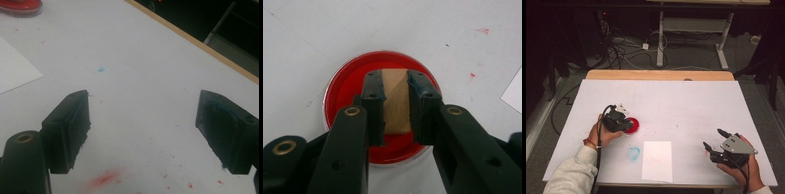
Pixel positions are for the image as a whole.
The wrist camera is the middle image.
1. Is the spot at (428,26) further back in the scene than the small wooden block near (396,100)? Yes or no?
Yes
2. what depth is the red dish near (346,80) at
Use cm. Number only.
12.0
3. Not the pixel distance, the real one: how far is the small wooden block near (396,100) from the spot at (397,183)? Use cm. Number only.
5.7
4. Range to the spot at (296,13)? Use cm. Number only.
14.8
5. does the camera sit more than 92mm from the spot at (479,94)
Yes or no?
Yes
